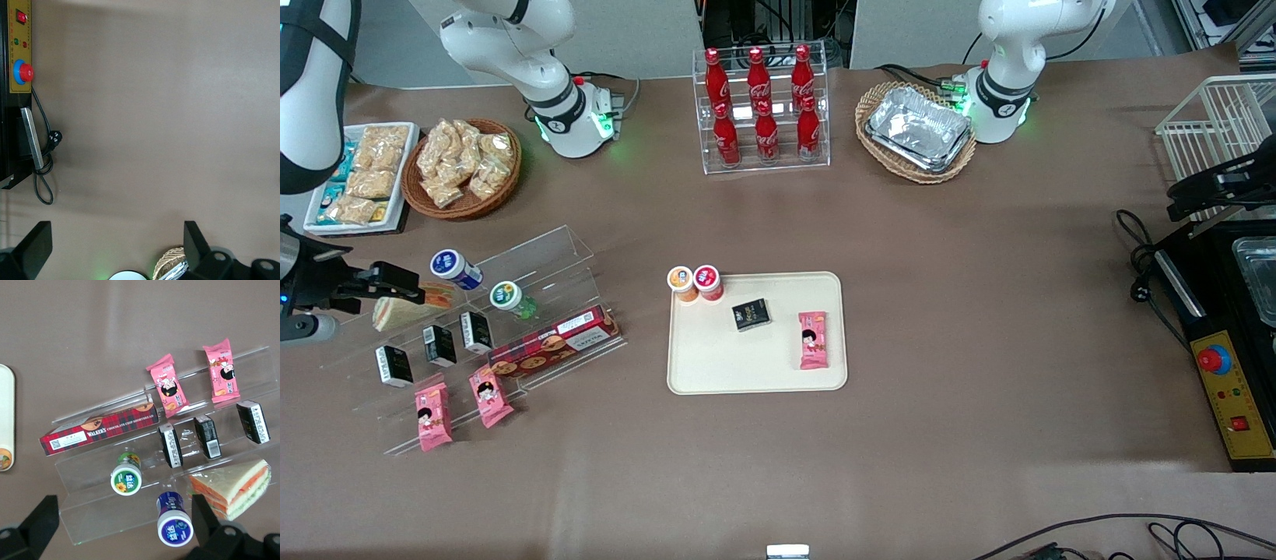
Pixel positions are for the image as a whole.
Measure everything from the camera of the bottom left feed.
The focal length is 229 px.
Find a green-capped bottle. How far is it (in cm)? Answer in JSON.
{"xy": [126, 478], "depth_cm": 40.4}
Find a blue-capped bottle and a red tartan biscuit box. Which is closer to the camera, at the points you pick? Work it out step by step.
Blue-capped bottle: pixel (173, 521), depth ≈ 34.5 cm
Red tartan biscuit box: pixel (99, 431), depth ≈ 44.7 cm
Compare the depths: 34.5 < 44.7
Answer: blue-capped bottle
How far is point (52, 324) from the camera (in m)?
0.517
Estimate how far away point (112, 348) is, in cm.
52.5
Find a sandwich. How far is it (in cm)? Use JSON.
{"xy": [233, 486], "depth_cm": 33.0}
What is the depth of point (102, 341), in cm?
52.2
